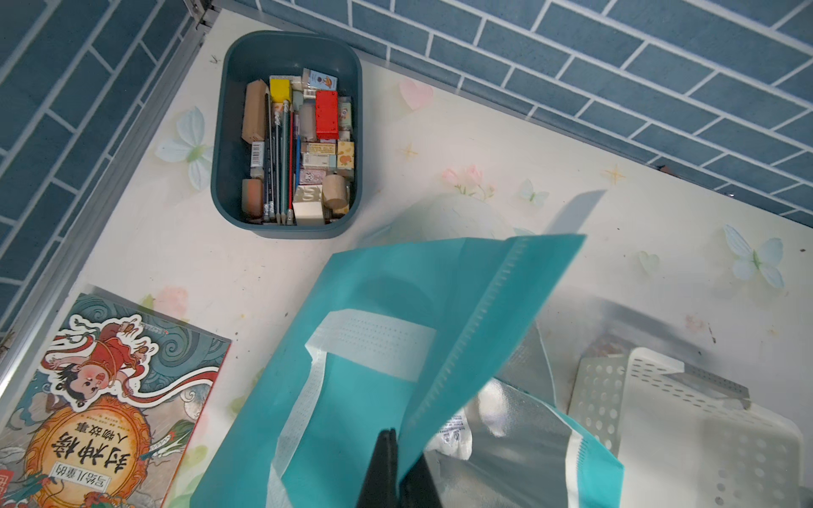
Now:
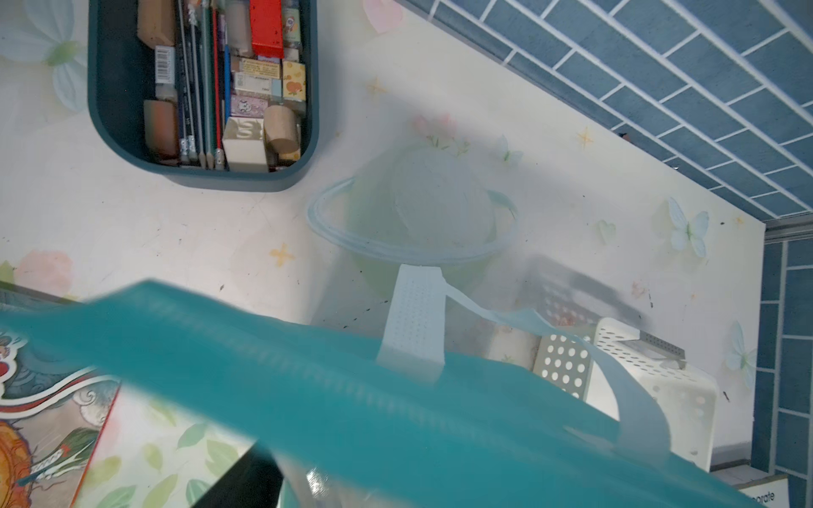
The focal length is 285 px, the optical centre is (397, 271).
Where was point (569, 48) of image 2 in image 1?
[588, 99]
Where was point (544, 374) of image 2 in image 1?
[581, 406]
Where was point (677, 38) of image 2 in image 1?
[695, 79]
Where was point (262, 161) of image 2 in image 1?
[320, 216]
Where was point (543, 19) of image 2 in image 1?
[558, 79]
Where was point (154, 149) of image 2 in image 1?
[247, 212]
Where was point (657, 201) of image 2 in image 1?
[709, 230]
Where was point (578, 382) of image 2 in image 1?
[613, 414]
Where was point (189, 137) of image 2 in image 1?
[270, 202]
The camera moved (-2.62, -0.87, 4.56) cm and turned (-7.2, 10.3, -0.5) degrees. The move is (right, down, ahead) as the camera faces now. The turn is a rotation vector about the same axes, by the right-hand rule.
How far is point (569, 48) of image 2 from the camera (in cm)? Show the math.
Same point in image 1: (588, 99)
Lens distortion: small, but non-square pixels can throw off triangulation
Depth: about 38.0 cm
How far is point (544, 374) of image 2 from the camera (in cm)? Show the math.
Same point in image 1: (581, 406)
Lens distortion: small, but non-square pixels can throw off triangulation
Depth: about 34.8 cm
